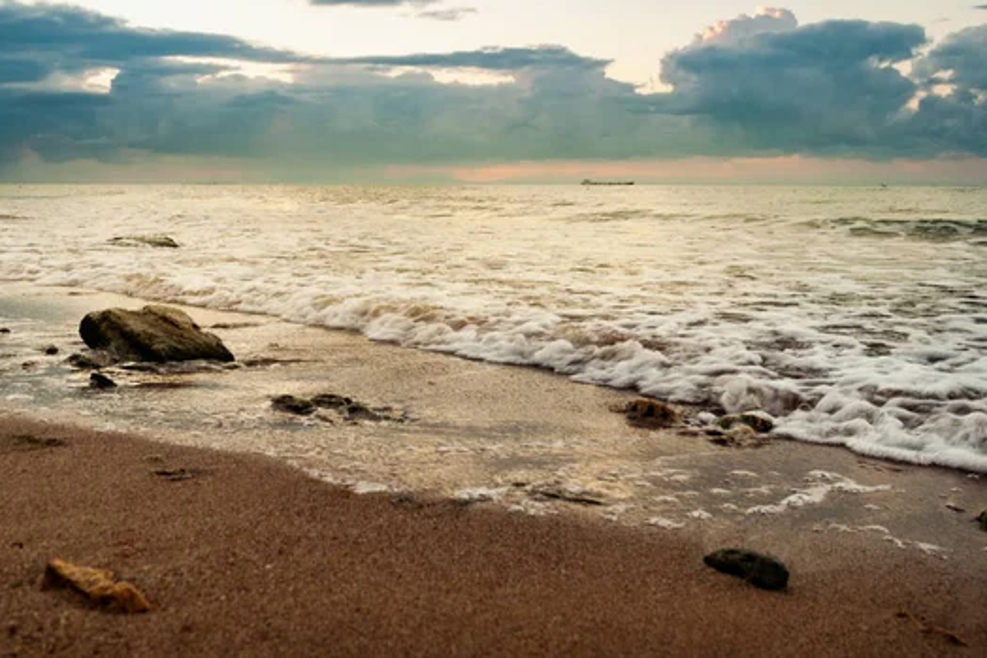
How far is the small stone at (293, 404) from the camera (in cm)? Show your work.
Endpoints: (270, 399), (315, 410)
Real size ≈ 30.8 cm
Size in the image = √((315 - 270)² + (410 - 399)²) = 46 px
Focal length ≈ 840 px
Depth = focal length · real size / size in the image = 840 · 30.8 / 46 = 562.4 cm
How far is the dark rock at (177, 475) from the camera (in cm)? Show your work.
Endpoints: (152, 474), (197, 474)
Real size ≈ 21.9 cm
Size in the image = 197 - 152 = 45 px
Depth = focal length · real size / size in the image = 840 · 21.9 / 45 = 408.8 cm
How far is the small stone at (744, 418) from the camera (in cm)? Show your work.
Endpoints: (719, 418), (775, 424)
Real size ≈ 35.9 cm
Size in the image = √((775 - 719)² + (424 - 418)²) = 56 px
Depth = focal length · real size / size in the image = 840 · 35.9 / 56 = 538.5 cm
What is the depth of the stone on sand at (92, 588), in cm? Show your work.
Endpoints: (48, 562), (149, 611)
Real size ≈ 36.6 cm
Size in the image = √((149 - 48)² + (611 - 562)²) = 112 px
Depth = focal length · real size / size in the image = 840 · 36.6 / 112 = 274.5 cm
